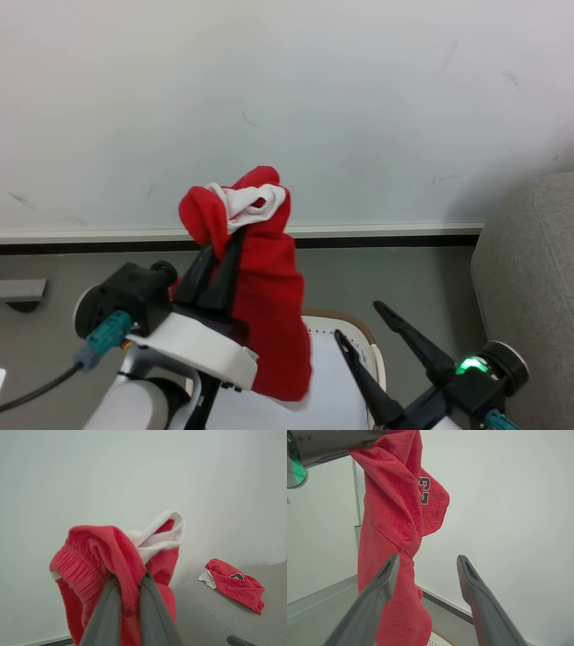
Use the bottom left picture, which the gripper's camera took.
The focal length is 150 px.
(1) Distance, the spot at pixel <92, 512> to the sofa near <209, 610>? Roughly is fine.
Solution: Straight-line distance, the spot at pixel <92, 512> to the sofa near <209, 610>: 54 centimeters.
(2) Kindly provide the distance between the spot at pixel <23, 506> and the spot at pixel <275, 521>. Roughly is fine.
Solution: The Euclidean distance from the spot at pixel <23, 506> to the spot at pixel <275, 521> measures 145 centimeters.
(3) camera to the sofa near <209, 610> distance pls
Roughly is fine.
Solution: The sofa near <209, 610> lies at roughly 53 centimeters from the camera.
